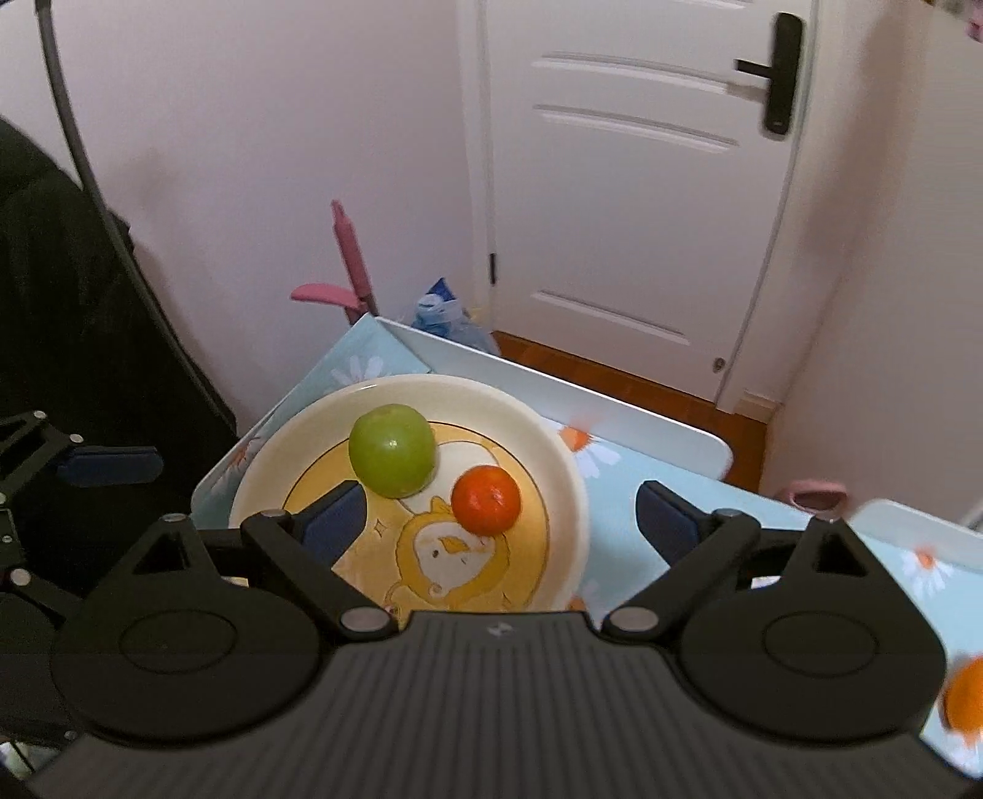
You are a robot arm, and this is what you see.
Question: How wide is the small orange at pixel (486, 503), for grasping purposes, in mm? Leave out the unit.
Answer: 37

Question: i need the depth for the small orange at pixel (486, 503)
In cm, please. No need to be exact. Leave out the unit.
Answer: 23

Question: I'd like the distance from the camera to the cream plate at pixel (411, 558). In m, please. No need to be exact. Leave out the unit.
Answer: 0.24

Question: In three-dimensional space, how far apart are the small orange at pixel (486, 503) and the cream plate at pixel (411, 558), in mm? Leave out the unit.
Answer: 56

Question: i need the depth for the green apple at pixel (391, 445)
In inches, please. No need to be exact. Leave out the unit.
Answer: 10

